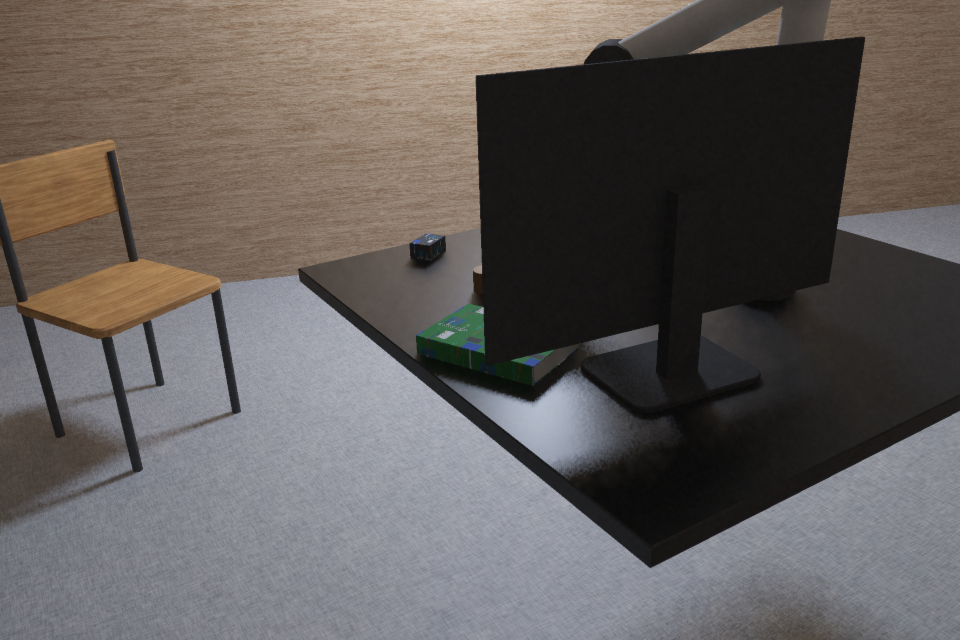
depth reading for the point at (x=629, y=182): 1.07 m
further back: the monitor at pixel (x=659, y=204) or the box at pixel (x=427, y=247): The box
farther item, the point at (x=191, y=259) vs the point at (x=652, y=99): The point at (x=191, y=259)
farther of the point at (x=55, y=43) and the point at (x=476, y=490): The point at (x=55, y=43)
